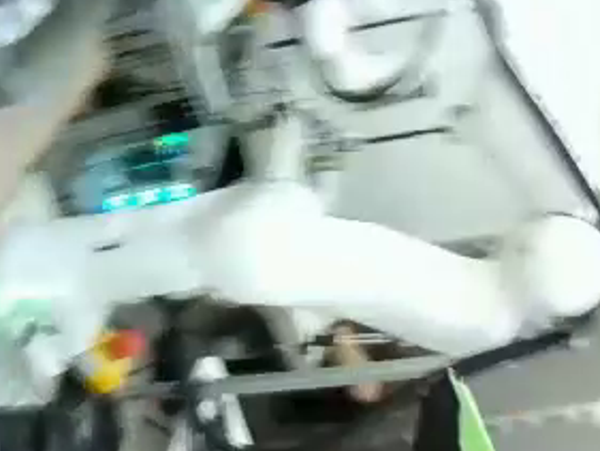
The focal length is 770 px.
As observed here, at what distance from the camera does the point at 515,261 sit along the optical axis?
0.83 metres

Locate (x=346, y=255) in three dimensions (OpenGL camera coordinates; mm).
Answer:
(50, -31, -808)

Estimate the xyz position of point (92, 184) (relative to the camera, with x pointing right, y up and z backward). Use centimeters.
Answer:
(-76.1, 14.9, -278.5)

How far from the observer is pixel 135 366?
1085mm

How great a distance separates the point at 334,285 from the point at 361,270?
33 millimetres

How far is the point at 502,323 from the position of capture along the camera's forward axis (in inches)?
32.61

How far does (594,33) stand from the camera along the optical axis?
3.41 metres

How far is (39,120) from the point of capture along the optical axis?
2.674ft

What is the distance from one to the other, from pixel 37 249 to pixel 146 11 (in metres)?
1.01

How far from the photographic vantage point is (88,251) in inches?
34.66

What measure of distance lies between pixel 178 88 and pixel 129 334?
3.571 ft

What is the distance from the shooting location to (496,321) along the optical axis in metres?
0.83

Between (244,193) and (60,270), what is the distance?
237 mm

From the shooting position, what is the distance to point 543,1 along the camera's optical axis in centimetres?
335.8

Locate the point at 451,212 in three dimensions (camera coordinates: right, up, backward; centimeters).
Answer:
(81.0, 6.4, -407.9)

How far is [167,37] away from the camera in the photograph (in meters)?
1.77
